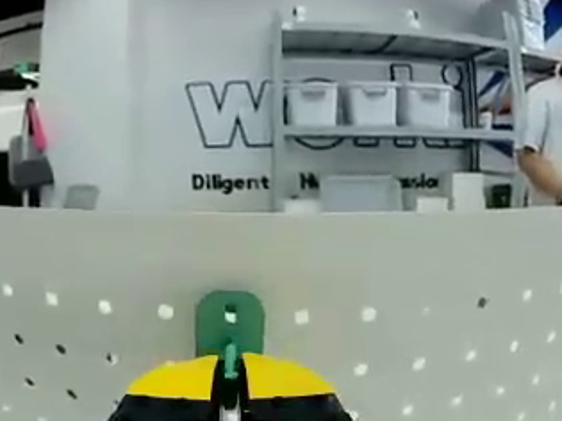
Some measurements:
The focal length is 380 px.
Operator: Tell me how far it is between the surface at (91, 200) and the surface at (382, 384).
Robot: 2365mm
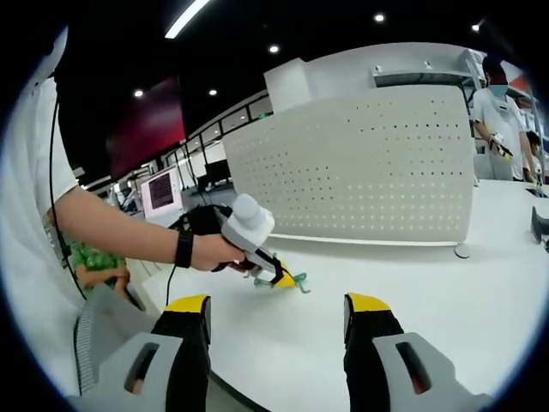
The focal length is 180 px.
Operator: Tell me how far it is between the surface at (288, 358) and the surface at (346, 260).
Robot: 261mm
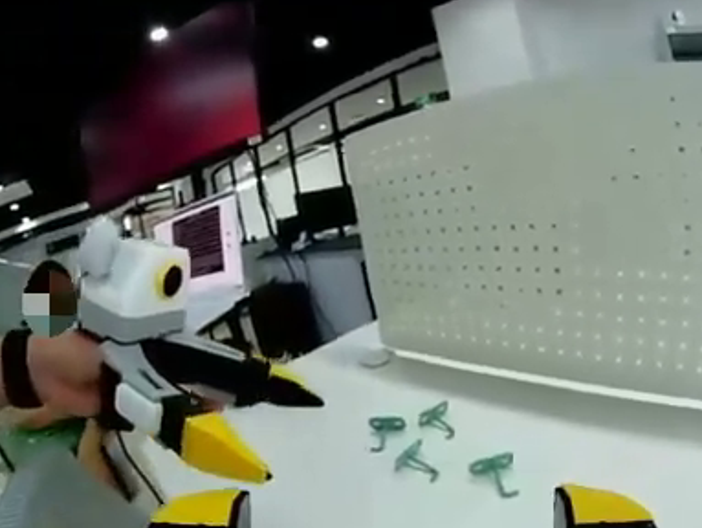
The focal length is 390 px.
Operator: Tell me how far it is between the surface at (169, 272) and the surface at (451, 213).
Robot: 361mm
